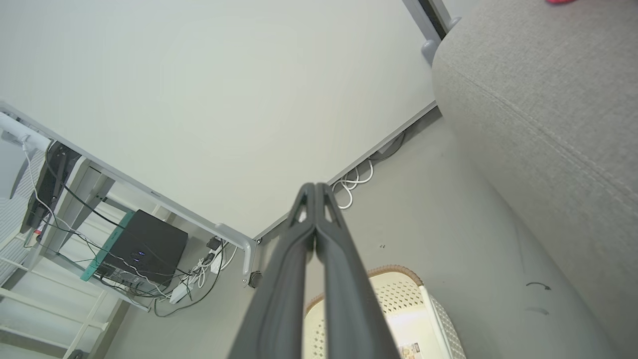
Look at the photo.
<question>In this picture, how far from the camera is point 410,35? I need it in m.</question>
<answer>In camera coordinates, point 410,35 has a depth of 0.617 m.</answer>
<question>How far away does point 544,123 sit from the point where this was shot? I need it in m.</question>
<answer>Point 544,123 lies at roughly 0.198 m from the camera.</answer>
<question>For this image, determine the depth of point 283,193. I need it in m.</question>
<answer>By my estimate, point 283,193 is 0.914 m from the camera.</answer>
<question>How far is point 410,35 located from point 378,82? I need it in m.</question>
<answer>Between point 410,35 and point 378,82, the distance is 0.137 m.</answer>
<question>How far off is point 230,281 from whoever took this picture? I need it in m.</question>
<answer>Point 230,281 lies at roughly 1.147 m from the camera.</answer>
